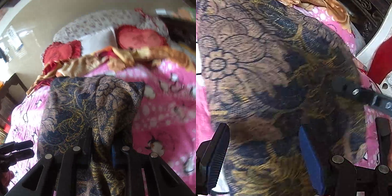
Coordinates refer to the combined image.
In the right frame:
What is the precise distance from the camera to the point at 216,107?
0.434ft

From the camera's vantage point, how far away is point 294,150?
157 millimetres

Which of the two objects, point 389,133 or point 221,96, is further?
point 389,133

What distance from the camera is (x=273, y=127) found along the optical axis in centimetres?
14.9

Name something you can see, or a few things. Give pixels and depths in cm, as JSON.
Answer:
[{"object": "dark floral garment", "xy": [265, 80], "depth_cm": 15.2}]

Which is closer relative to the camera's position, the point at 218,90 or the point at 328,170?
the point at 328,170

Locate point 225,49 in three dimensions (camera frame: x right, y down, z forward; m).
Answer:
(-0.064, -0.047, 0.141)

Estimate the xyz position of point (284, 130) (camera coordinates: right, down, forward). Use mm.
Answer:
(-8, 31, 155)

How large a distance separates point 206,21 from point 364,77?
0.431 m

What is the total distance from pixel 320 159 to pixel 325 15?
541 mm

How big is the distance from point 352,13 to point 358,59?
54.8 cm

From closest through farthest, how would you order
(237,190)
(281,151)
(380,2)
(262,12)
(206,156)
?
(206,156) → (237,190) → (281,151) → (262,12) → (380,2)

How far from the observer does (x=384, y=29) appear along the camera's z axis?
21.50 inches

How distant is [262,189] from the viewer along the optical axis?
0.426ft

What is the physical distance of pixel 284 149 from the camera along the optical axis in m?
0.152

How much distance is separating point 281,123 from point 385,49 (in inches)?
23.62

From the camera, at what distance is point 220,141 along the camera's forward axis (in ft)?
0.293

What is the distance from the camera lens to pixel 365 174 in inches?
2.91
